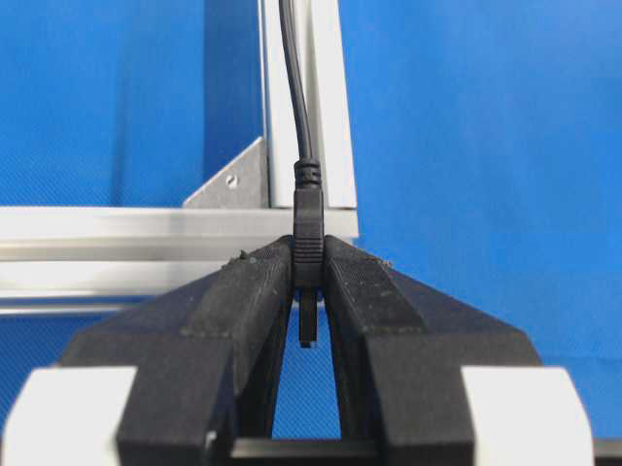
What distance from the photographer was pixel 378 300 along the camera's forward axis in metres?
0.095

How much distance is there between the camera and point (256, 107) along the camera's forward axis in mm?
249

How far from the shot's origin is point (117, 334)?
75 millimetres

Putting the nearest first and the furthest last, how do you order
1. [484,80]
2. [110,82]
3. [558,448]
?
1. [558,448]
2. [110,82]
3. [484,80]

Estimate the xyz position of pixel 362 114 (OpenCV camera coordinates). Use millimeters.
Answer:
(26, -49, 261)

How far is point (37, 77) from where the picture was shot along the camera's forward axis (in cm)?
23.9

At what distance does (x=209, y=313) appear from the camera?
0.086 m

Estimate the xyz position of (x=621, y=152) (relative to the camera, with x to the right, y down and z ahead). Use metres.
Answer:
(0.144, -0.034, 0.276)

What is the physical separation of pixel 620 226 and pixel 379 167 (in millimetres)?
107

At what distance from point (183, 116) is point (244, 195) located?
0.182 feet

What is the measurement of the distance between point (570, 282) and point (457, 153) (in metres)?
0.070

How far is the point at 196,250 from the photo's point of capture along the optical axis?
194 millimetres

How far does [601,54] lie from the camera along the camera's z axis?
0.296m

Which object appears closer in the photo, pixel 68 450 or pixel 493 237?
pixel 68 450

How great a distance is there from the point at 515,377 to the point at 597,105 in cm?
25.5

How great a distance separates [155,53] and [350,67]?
82 millimetres

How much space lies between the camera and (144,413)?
0.064m

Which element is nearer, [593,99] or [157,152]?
[157,152]

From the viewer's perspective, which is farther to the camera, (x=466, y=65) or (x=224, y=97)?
(x=466, y=65)

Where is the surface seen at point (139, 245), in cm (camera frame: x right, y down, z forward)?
(-5.0, 0.5, 19.1)

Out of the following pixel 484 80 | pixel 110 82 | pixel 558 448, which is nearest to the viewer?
pixel 558 448

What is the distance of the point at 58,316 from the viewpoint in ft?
0.655

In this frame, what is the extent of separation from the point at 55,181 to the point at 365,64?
138mm
